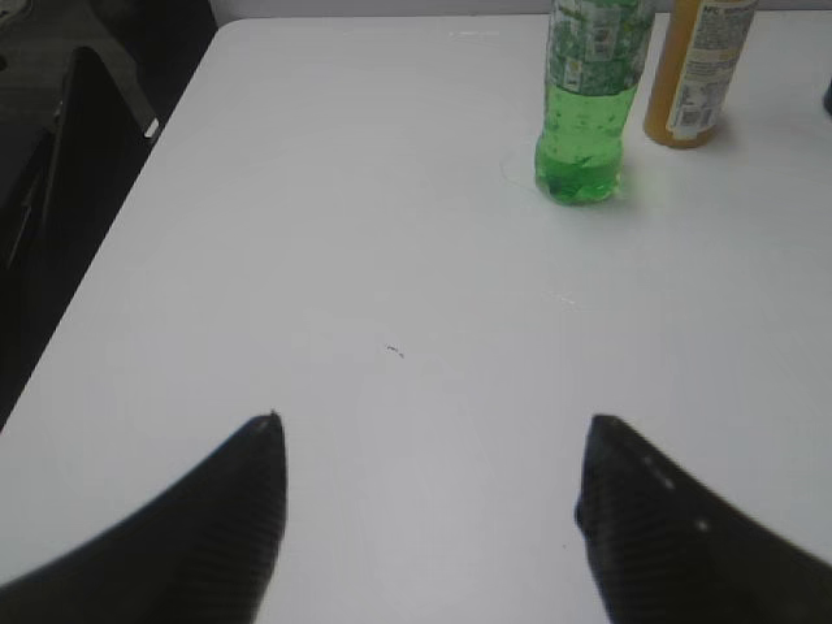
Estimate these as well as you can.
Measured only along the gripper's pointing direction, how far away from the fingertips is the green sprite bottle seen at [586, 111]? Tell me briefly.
Still 31.8cm.
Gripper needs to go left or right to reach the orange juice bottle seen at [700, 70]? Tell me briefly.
Right!
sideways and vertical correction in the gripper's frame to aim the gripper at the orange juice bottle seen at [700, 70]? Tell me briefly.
You'd move 19.0cm right and 6.1cm up.
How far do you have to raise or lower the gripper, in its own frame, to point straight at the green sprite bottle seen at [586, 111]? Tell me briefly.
Move the gripper 3.9cm up.
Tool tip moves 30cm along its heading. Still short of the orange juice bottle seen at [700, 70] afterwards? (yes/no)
Yes
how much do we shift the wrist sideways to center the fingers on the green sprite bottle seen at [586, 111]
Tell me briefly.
It comes to 10.1cm right.
